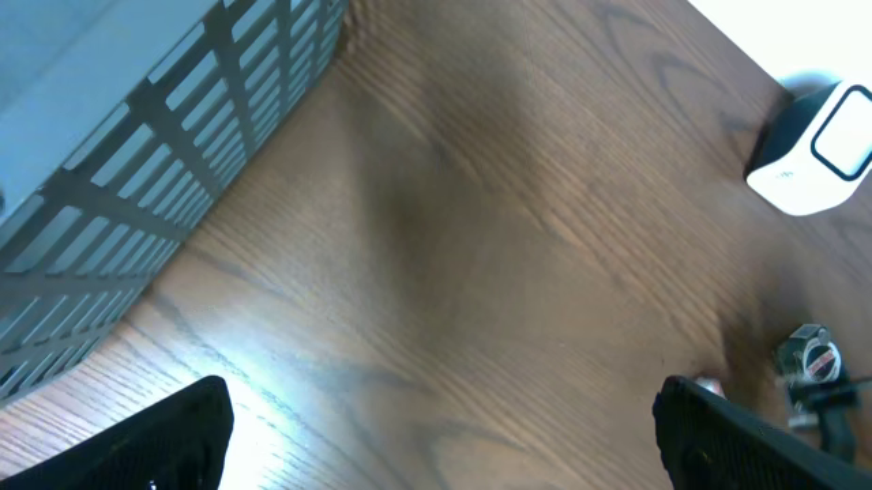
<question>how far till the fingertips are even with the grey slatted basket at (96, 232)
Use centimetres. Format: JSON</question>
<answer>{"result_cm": 9.8}</answer>
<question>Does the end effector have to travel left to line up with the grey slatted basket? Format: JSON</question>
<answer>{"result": true}</answer>
